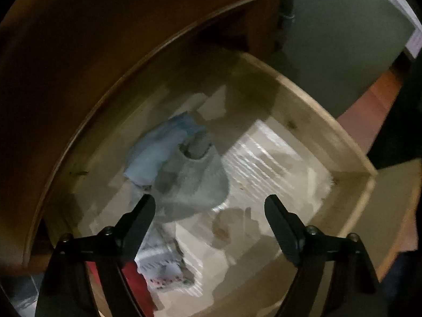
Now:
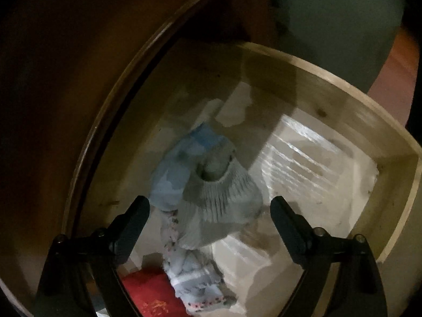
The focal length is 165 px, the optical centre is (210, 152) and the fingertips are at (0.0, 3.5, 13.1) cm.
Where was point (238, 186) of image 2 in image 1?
[210, 171]
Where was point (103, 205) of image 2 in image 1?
[72, 174]
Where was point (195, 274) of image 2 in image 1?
[158, 250]
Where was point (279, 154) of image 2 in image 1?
[248, 152]
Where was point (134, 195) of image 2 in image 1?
[104, 168]
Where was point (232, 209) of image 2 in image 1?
[202, 190]
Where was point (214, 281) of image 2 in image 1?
[175, 259]
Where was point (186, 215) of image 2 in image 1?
[160, 191]
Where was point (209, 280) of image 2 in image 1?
[170, 257]
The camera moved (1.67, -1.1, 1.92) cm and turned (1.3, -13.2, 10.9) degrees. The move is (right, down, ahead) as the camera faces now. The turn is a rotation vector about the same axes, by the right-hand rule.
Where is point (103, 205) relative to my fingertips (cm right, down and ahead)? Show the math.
Match in image 1: (72, 174)
Lens distortion: too large to triangulate
Estimated depth ≈ 21.2 cm
Right of the camera ≈ -16.9 cm
Down from the camera ≈ 8.3 cm
Offset = (right, down, depth) − fingertips = (-16.9, 8.3, 21.2) − (0.0, 3.5, 13.1) = (-16.9, 4.8, 8.1) cm
Is that point where the fingertips would close? no
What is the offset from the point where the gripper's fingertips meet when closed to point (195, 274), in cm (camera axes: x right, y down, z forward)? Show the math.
Match in image 1: (158, 250)
Lens distortion: too large to triangulate
Estimated depth ≈ 14.4 cm
Right of the camera ≈ -1.6 cm
Down from the camera ≈ 13.3 cm
Offset = (right, down, depth) − fingertips = (-1.6, 13.3, 14.4) − (0.0, 3.5, 13.1) = (-1.6, 9.8, 1.3) cm
Is that point where the fingertips would close? no
